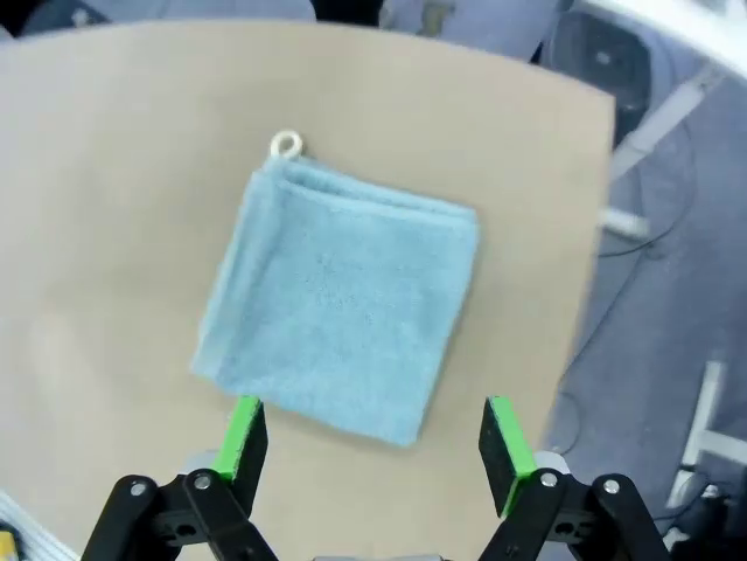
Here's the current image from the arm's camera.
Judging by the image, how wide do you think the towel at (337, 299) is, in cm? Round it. 16 centimetres.
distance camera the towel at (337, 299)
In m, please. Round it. 0.29 metres.
